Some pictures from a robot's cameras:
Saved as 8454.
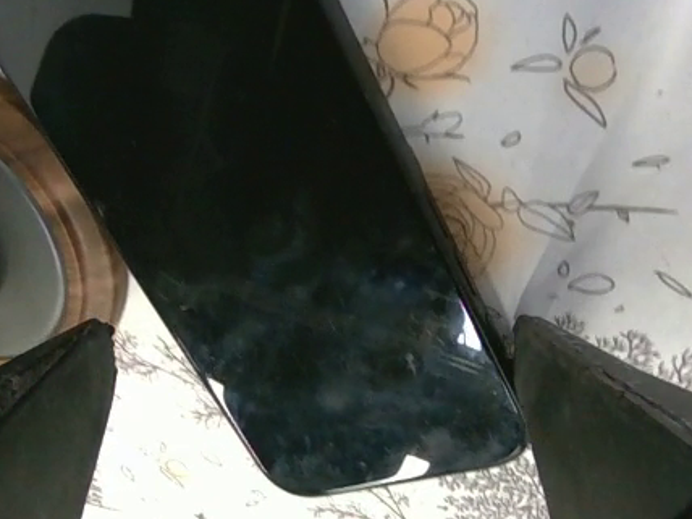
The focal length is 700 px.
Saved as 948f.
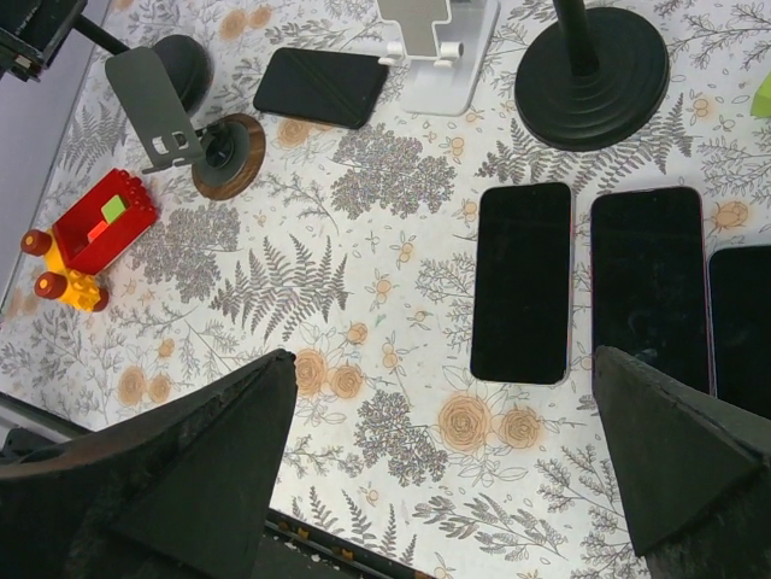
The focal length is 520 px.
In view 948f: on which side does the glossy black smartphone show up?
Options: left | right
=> right
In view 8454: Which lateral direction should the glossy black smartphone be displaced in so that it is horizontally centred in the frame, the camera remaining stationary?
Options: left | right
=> right
